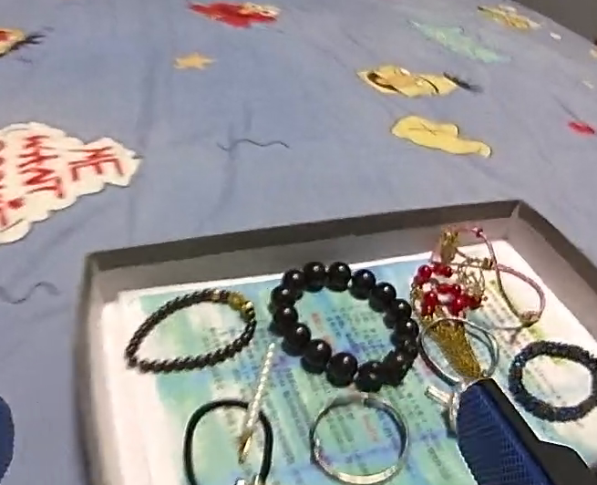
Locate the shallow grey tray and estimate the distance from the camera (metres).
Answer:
(92,365), 0.240 metres

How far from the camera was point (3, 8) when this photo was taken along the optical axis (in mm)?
648

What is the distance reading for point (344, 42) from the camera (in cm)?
69.7

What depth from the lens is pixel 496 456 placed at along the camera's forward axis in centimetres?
9.7

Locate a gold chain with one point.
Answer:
(457, 356)

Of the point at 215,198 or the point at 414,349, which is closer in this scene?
the point at 414,349

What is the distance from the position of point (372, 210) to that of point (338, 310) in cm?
10.7

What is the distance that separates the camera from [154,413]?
24.5 centimetres

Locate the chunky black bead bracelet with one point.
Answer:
(344,324)

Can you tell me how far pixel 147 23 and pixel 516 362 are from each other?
0.59 meters

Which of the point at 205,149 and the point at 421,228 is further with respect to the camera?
the point at 205,149

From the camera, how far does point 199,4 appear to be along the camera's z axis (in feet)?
2.48

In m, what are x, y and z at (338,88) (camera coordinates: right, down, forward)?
(0.044, -0.159, 0.570)

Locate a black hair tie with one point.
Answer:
(224,456)

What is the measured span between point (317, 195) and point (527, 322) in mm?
172

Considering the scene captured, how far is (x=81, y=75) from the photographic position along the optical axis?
51.4 cm

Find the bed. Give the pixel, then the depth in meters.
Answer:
(147, 73), 0.540 meters

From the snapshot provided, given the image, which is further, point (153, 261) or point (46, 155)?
point (46, 155)

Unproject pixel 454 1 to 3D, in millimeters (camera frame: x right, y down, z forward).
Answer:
(322, -479, 1026)

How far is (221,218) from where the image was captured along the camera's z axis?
36.7 centimetres

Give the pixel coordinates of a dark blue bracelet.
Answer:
[557,378]

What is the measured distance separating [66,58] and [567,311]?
0.53m

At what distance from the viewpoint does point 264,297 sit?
1.034 ft
